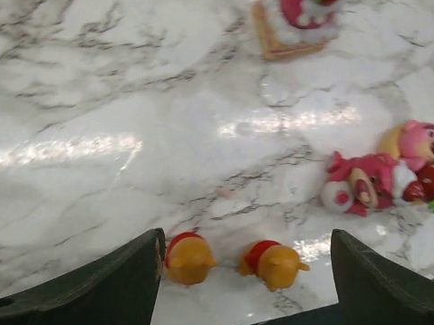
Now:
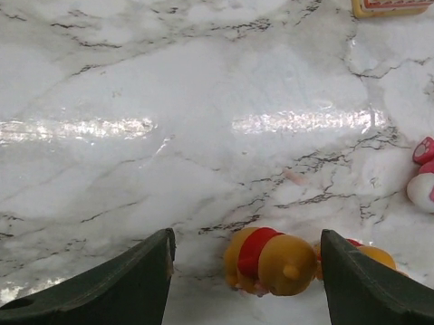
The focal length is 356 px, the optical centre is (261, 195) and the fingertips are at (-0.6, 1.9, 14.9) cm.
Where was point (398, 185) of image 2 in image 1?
[315, 191]
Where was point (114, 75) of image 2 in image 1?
[71, 128]
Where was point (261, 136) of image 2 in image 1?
[195, 164]
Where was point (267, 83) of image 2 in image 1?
[196, 122]
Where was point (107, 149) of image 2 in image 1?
[70, 187]
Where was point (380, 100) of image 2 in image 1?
[293, 124]
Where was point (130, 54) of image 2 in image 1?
[82, 111]
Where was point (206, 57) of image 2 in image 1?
[143, 106]
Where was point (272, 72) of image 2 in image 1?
[199, 112]
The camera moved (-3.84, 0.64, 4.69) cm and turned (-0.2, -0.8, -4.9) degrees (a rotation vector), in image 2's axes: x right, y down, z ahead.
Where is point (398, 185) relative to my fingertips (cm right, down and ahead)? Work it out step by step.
Match in image 1: (315, 191)
Lens distortion: small
Without the rotation = (315, 191) rotated by (0.2, 0.8, 4.9) degrees = (320, 195)
Disparity in x = 320 − 398 = -78 px
Pixels from centre = 320 − 261 = 59 px
Depth = (focal length × move right − pixels from centre × move ahead) ÷ disparity = (356 × (-3.84) − 59 × 4.69) ÷ (-78) = (-1367.04 − 276.71) ÷ (-78) = -1643.75 ÷ (-78) = 21.1 cm
Right of the camera = (x − centre x) × depth ÷ focal length = (398 − 261) × 21.1 ÷ 356 = 8.1 cm
Down from the camera = (y − centre y) × depth ÷ focal length = (185 − 195) × 21.1 ÷ 356 = -0.6 cm
Offset = (right, down, depth) − fingertips = (8.1, -0.6, 21.1) − (-0.6, 1.9, 14.9) = (8.7, -2.5, 6.2) cm
Between the fingers? no
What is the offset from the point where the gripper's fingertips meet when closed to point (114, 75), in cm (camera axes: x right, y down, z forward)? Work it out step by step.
Match in image 1: (71, 128)
Lens distortion: small
Without the rotation = (71, 128) rotated by (0.2, 0.8, 4.9) degrees = (84, 112)
Disparity in y = 112 − 75 = 37 px
Pixels from centre = 112 − 195 = -83 px
Depth = (focal length × move down − pixels from centre × move ahead) ÷ disparity = (356 × 0.64 − (-83) × 4.69) ÷ 37 = (227.84 − (-389.27)) ÷ 37 = 617.11 ÷ 37 = 16.7 cm
Right of the camera = (x − centre x) × depth ÷ focal length = (114 − 261) × 16.7 ÷ 356 = -6.9 cm
Down from the camera = (y − centre y) × depth ÷ focal length = (75 − 195) × 16.7 ÷ 356 = -5.6 cm
Offset = (right, down, depth) − fingertips = (-6.9, -5.6, 16.7) − (-0.6, 1.9, 14.9) = (-6.3, -7.5, 1.8) cm
Between the fingers? no
